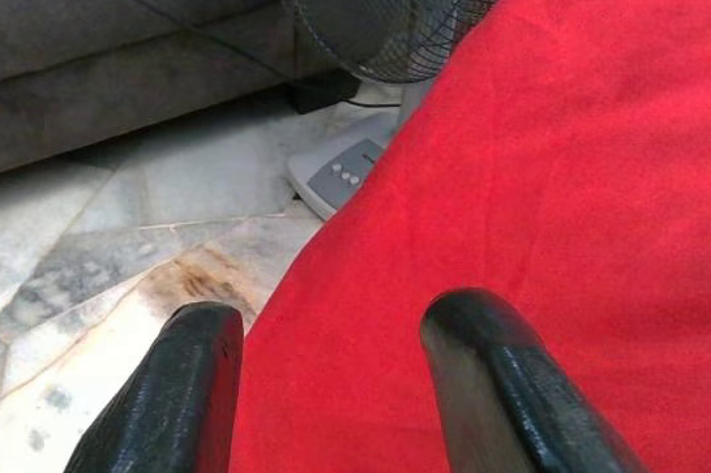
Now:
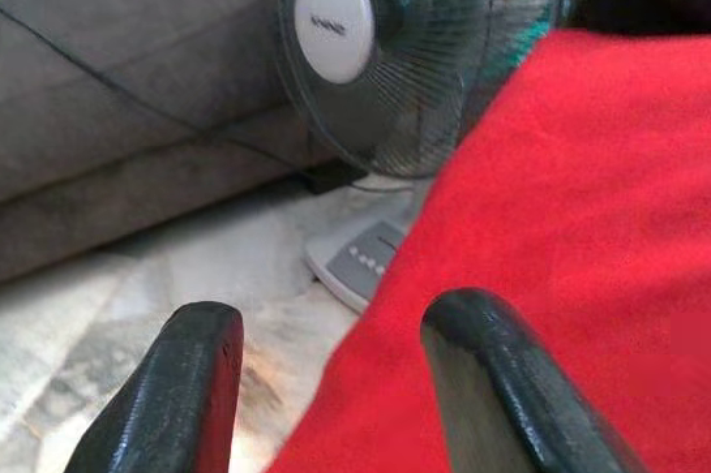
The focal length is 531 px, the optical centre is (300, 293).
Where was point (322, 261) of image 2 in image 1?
[304, 178]
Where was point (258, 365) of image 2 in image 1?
[235, 280]
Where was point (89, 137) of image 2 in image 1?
[57, 23]
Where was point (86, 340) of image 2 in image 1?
[57, 251]
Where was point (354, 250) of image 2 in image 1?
[337, 168]
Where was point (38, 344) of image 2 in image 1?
[6, 253]
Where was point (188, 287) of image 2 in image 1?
[165, 201]
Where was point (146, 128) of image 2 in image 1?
[120, 18]
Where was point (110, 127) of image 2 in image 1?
[80, 13]
